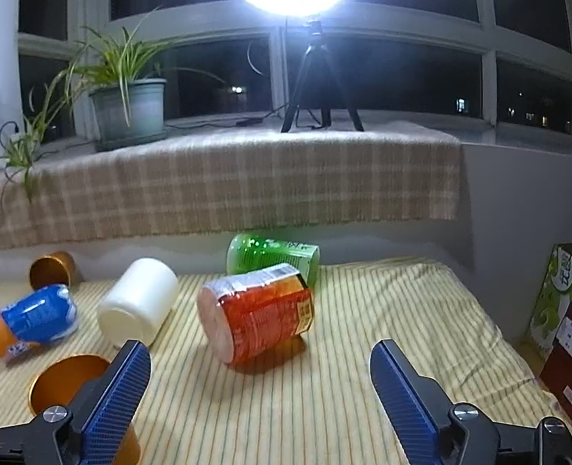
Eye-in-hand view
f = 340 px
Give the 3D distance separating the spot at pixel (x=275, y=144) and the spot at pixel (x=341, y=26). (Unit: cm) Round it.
about 92 centimeters
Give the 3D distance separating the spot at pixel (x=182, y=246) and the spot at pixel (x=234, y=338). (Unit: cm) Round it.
about 26 centimeters
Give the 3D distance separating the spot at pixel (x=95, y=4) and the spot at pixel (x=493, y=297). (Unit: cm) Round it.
about 154 centimeters
